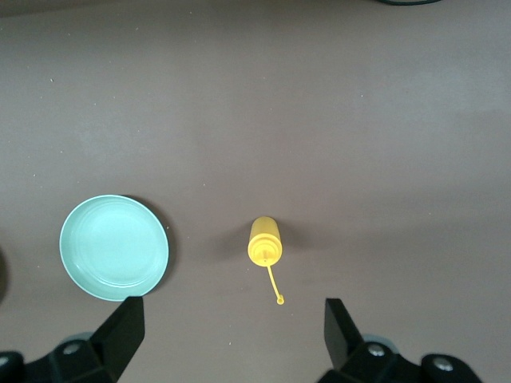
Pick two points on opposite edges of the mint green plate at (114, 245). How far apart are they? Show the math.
Physical size ≈ 19.7 cm
Edge pixels: (61, 259), (165, 234)
Apparent size = √((165 − 61)² + (259 − 234)²) = 107 px
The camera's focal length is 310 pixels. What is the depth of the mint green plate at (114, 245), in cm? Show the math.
Distance from the camera = focal length × physical size / apparent size = 310 × 19.7 / 107 = 57.1 cm
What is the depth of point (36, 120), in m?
0.55
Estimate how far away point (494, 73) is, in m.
0.52
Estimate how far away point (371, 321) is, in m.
0.58
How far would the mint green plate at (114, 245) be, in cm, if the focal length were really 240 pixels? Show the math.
Distance from the camera = focal length × physical size / apparent size = 240 × 19.7 / 107 = 44.2 cm
